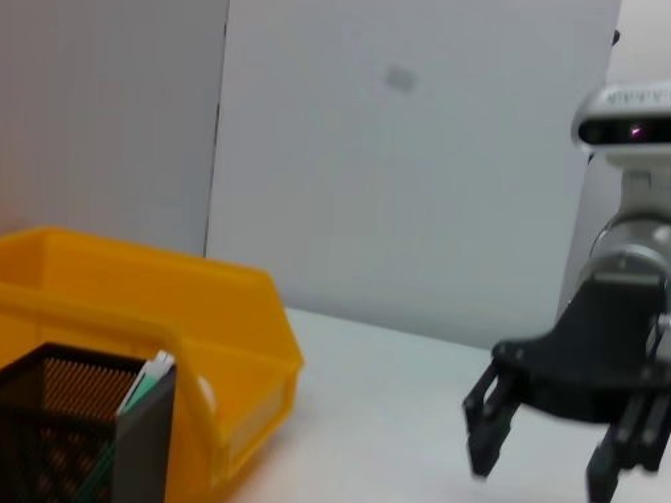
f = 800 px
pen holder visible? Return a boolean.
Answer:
true
